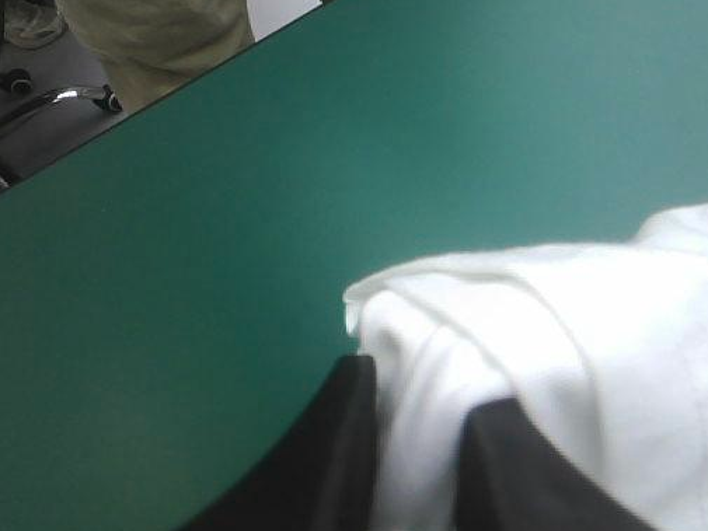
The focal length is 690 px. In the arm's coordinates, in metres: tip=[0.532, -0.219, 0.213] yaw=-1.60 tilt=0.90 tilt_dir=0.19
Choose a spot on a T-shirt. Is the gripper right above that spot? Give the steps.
T-shirt: pixel (555, 339)
Going straight down, the gripper lands at: (418, 403)
Gap right in the image ≈ 0.026 m
Gap up in the image ≈ 0.005 m
Image right, in the arm's axes = (cos(yaw), sin(yaw)) = (cos(-1.60), sin(-1.60)) = (-0.029, -1.000)
Image up, in the arm's axes = (-sin(yaw), cos(yaw)) = (1.000, -0.029)
Move = gap right × image right + gap up × image up = 0.026 × (-0.029, -1.000) + 0.005 × (1.000, -0.029) = (0.004, -0.026) m
Goal = tip + move = (0.532, -0.219) + (0.004, -0.026) = (0.536, -0.245) m
Length of the move = √(0.004² + (-0.026)²) = 0.026 m
Lined up (within 0.02 m)? 0.026 ≥ 0.02, so no
